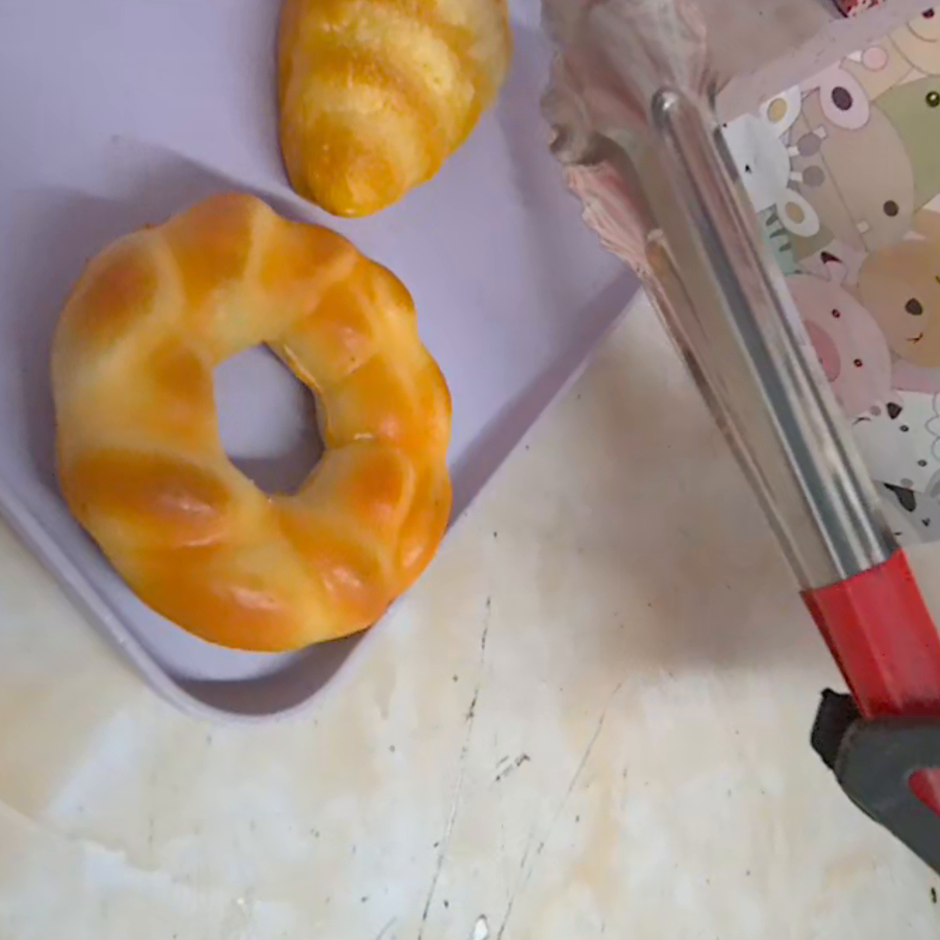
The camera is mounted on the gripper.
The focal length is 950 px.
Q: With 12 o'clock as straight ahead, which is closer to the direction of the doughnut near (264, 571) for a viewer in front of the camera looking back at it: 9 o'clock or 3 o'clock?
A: 3 o'clock
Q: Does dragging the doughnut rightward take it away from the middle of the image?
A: no
